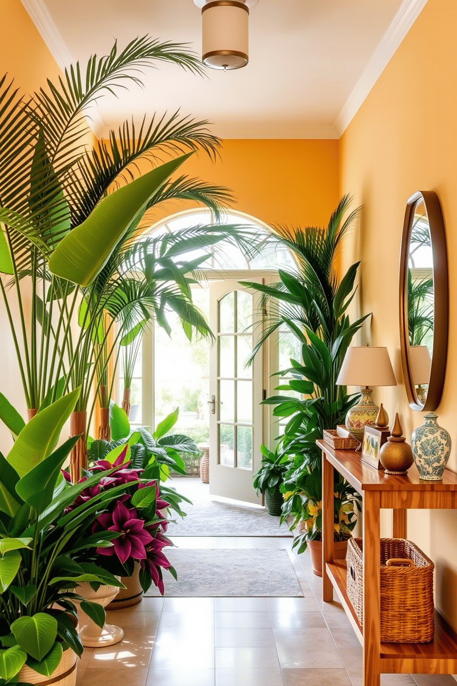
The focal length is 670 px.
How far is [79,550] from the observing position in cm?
252

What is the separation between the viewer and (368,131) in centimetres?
425

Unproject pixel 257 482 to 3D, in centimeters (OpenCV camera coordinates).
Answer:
(22, 109, 523)

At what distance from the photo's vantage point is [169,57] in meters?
2.69

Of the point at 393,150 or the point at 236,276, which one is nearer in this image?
the point at 393,150

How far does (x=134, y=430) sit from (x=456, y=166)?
7.99 feet

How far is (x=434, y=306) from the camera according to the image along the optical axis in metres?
2.79

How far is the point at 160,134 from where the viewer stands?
2.66 m

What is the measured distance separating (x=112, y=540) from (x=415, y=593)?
1.16m

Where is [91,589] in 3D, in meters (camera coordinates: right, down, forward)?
(-0.55, 1.00, 2.72)

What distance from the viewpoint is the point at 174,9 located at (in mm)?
3453

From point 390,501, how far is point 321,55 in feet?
9.12

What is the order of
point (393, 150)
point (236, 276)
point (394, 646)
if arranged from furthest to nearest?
point (236, 276) → point (393, 150) → point (394, 646)

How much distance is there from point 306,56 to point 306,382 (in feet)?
6.39

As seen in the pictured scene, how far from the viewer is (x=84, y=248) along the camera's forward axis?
1.96 meters

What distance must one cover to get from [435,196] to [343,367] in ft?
3.28

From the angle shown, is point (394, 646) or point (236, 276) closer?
point (394, 646)

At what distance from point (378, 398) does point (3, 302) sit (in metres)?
2.15

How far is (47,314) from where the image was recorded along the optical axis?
312cm

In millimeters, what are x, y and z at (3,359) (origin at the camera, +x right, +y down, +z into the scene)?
(-1020, 74, 3039)

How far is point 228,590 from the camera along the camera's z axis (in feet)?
11.9

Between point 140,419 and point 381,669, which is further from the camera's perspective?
point 140,419

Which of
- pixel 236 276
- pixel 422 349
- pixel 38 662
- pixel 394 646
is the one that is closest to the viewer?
pixel 38 662
